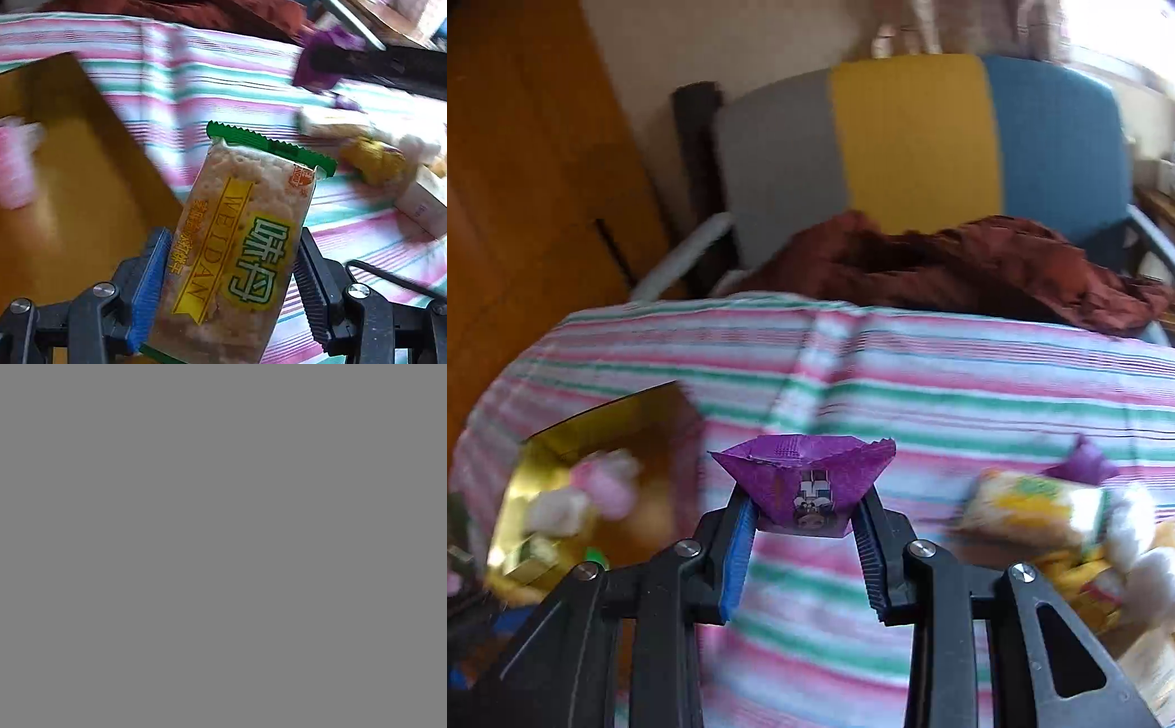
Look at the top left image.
spatial distance the cracker packet near column 238, row 251 to the gold tray near column 97, row 126	21.5 cm
range to the worktop near column 211, row 78	36.0 cm
lens-to-gold tray near column 97, row 126 distance	25.9 cm
depth reading for the cracker packet near column 238, row 251	10.2 cm
